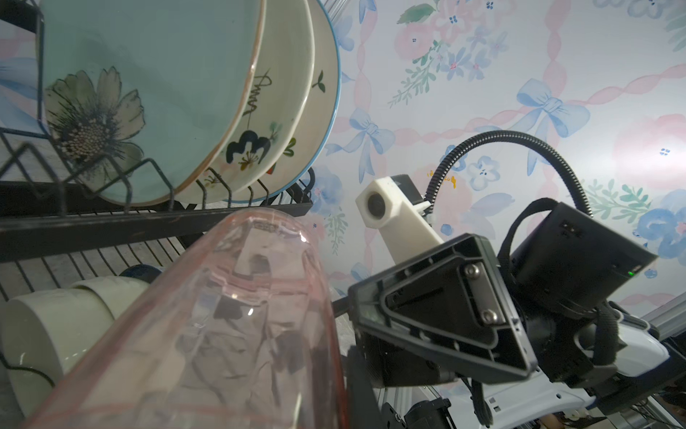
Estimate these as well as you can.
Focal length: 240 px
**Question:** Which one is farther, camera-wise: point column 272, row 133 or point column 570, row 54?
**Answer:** point column 570, row 54

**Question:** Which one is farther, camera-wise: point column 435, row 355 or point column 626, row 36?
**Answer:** point column 626, row 36

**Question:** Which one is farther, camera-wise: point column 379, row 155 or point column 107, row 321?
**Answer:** point column 379, row 155

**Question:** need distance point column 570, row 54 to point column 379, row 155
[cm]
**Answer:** 43.1cm

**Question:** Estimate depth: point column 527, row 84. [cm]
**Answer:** 55.6cm

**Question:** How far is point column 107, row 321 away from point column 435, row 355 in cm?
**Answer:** 24.4cm

